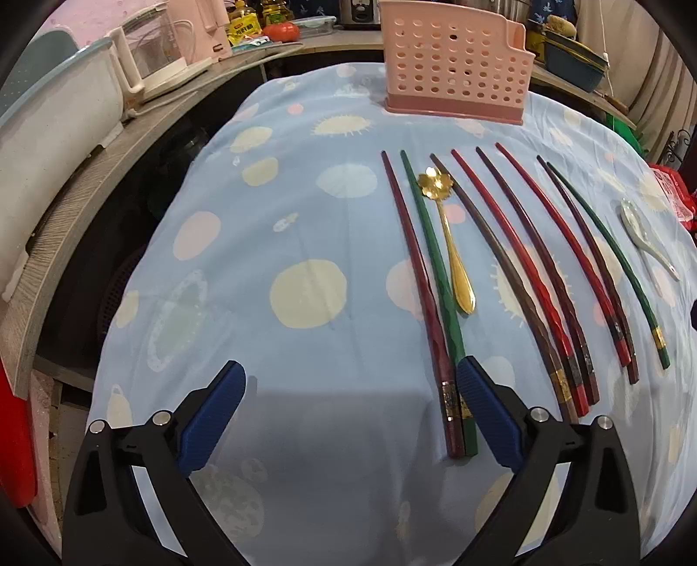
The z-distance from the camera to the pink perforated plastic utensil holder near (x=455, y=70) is 0.213 metres.
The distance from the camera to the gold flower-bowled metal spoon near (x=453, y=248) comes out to 0.166 metres.
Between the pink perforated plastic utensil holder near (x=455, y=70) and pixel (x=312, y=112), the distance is 0.181 metres.
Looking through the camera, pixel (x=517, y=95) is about 0.221 metres away.
